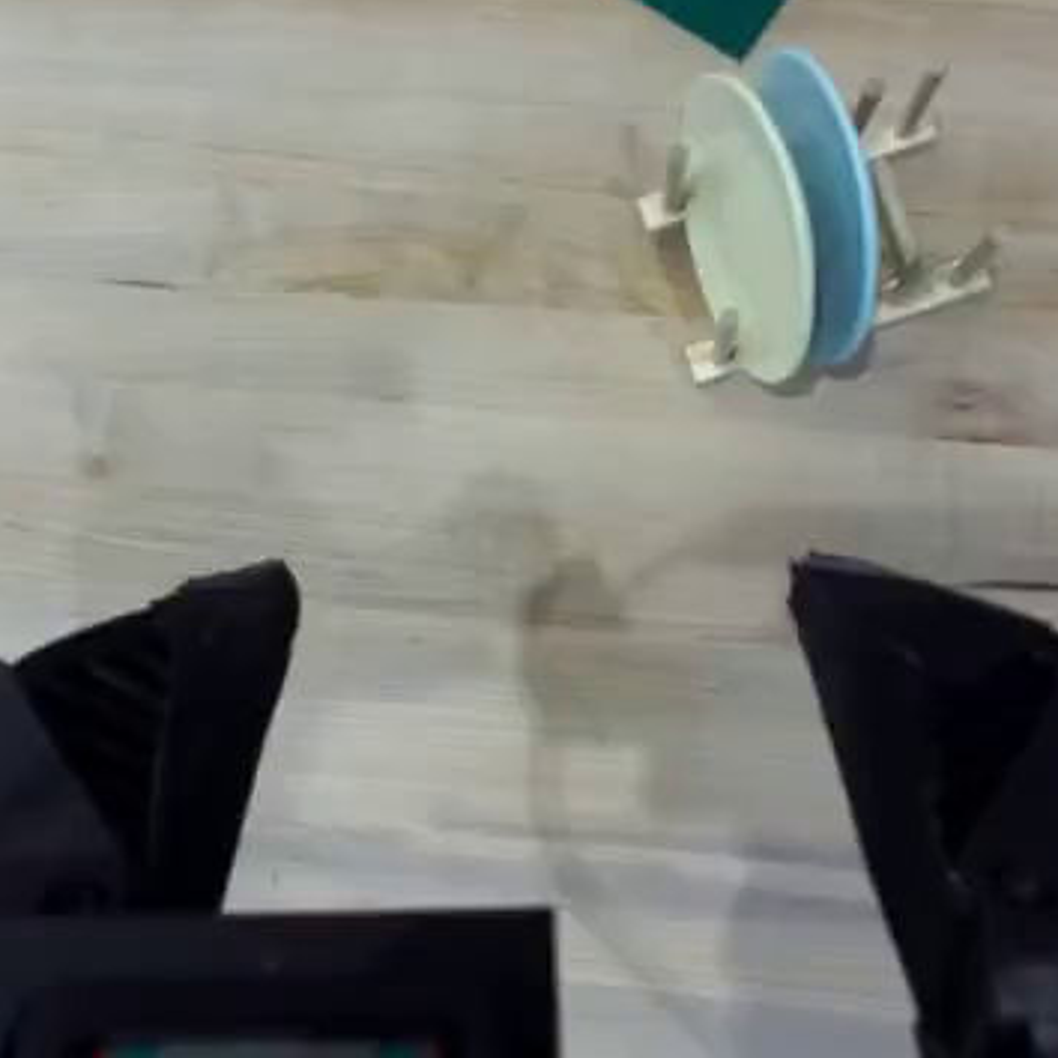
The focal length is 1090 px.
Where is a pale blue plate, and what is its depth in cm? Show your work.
Position in the image: (799, 91)
Edge pixels: (797, 50), (857, 352)
Apparent span = sqrt((857 - 797)^2 + (352 - 50)^2) = 308 px
True span ≈ 10.4 cm
Depth = focal length * true span / apparent span = 1090 * 10.4 / 308 = 36.8 cm
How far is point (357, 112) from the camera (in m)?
0.492
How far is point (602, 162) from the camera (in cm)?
48.0
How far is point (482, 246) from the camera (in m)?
0.482
